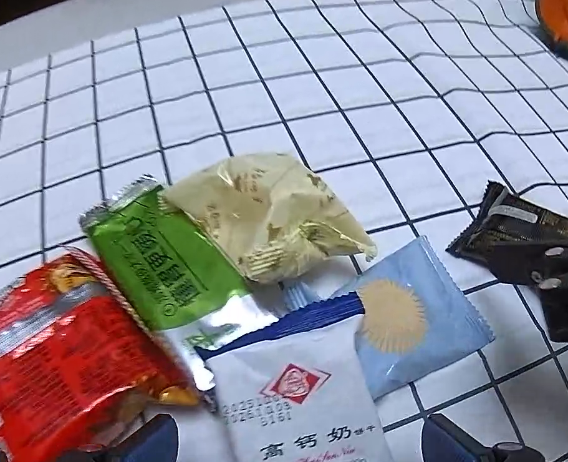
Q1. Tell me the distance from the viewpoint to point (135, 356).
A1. 16.7cm

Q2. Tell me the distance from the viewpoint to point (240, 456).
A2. 14.8cm

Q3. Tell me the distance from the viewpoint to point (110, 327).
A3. 17.2cm

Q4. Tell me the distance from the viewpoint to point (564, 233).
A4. 20.5cm

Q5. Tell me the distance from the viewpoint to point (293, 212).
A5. 18.3cm

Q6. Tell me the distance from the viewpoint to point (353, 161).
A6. 26.8cm

